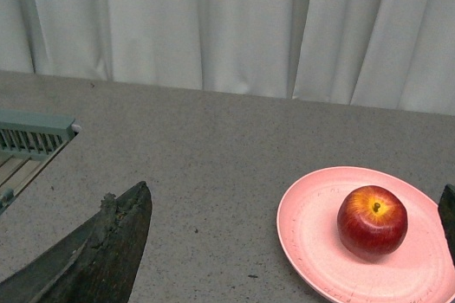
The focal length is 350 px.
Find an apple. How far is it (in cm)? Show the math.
Location: (371, 213)
Opposite edges: (346, 247), (396, 197)
Size in pixels = √((396 − 346)² + (247 − 197)²) = 71 px
Real size ≈ 8.2 cm
Distance = focal length × real size ÷ size in pixels = 350 × 8.2 ÷ 71 = 40.4 cm
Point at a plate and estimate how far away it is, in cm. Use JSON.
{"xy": [412, 282], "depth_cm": 39.2}
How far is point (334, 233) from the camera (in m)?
0.444
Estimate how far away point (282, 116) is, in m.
0.694
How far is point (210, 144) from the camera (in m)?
0.603
